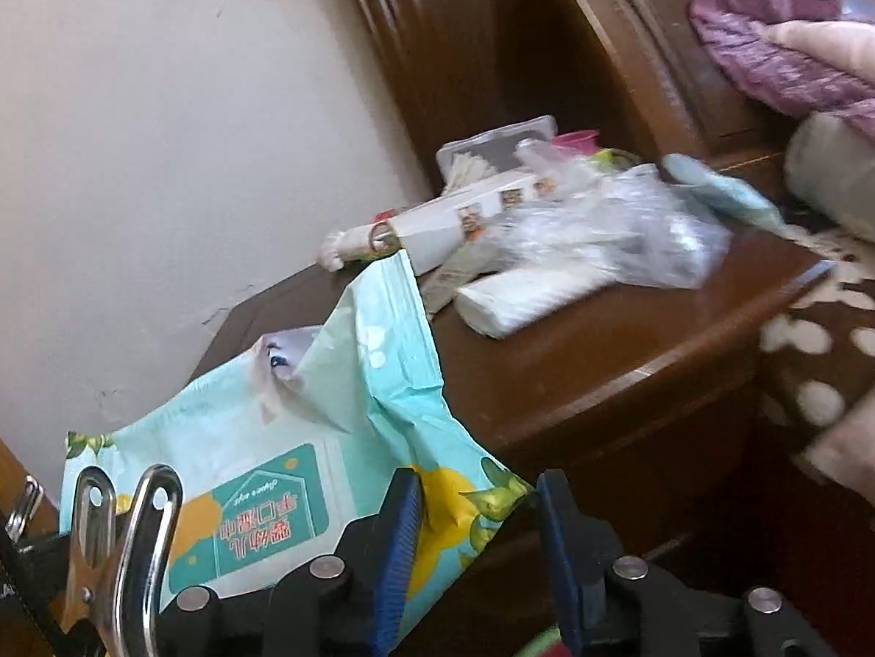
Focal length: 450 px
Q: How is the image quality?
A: Somewhat blurry, with dim indoor lighting
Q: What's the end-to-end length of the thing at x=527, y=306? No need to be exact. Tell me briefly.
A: 8 cm or so.
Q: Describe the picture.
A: An open black gripper is in front of a teal and white packet, with a dark brown wooden bedside surface behind it holding clear plastic wrapping, a long white box and other small items.
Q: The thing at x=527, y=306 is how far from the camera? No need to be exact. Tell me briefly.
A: Roughly 22 cm.
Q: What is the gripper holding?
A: Nothing clearly gripped; a packet's corner is between its open jaws
